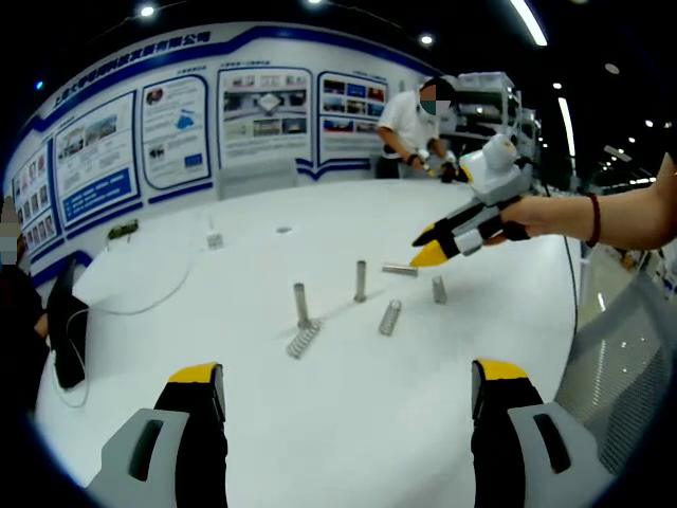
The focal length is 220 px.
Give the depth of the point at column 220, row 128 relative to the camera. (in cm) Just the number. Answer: 157.0
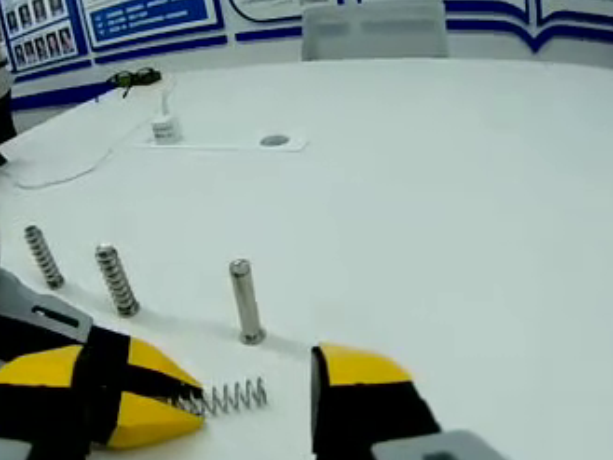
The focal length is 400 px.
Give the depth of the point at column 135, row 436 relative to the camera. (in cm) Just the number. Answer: 15.6
